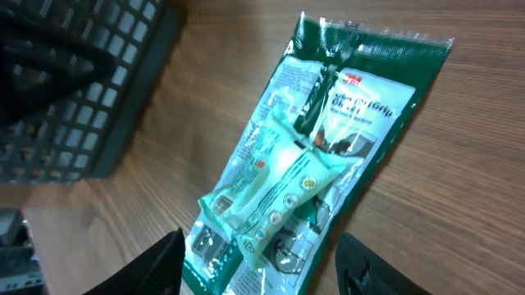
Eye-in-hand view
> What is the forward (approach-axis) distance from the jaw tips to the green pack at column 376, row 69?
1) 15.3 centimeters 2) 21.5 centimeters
1
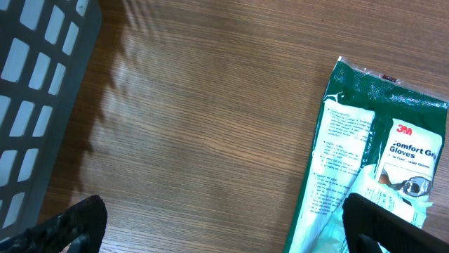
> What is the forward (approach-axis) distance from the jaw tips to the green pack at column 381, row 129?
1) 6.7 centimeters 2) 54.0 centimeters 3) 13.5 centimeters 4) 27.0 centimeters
3
